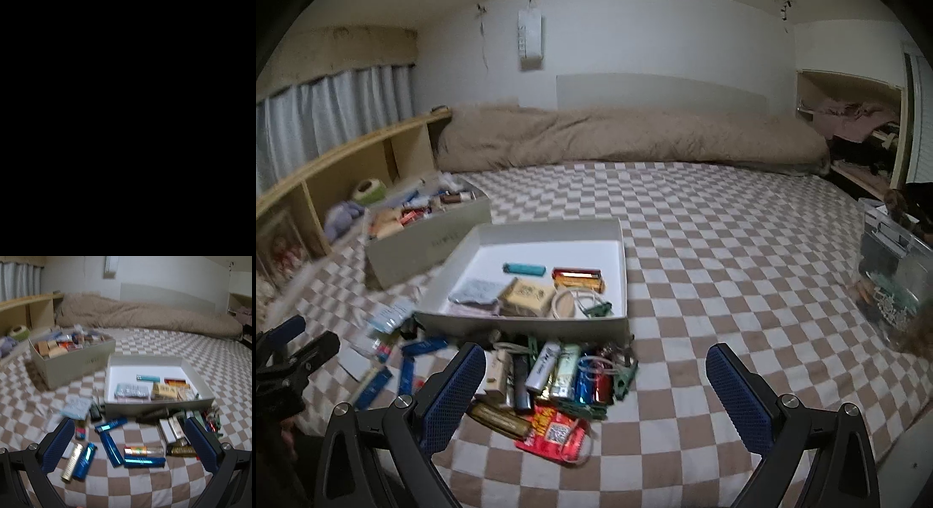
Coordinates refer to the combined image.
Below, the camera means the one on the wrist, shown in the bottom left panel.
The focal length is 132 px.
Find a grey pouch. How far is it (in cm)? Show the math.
Pixel: (132, 389)
Endpoints: (115, 390), (149, 392)
Span in the image = √((149 - 115)² + (392 - 390)²) = 34 px
Actual span ≈ 10.0 cm
Distance from the camera = focal length · actual span / span in the image = 132 · 10.0 / 34 = 38.8 cm
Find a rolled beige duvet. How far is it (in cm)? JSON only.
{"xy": [151, 317], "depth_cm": 101.7}
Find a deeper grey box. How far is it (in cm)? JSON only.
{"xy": [78, 362], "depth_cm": 42.1}
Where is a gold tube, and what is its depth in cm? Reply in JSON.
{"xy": [72, 463], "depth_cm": 19.0}
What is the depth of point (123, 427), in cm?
29.6
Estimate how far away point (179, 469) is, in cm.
20.2
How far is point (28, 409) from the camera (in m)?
0.277
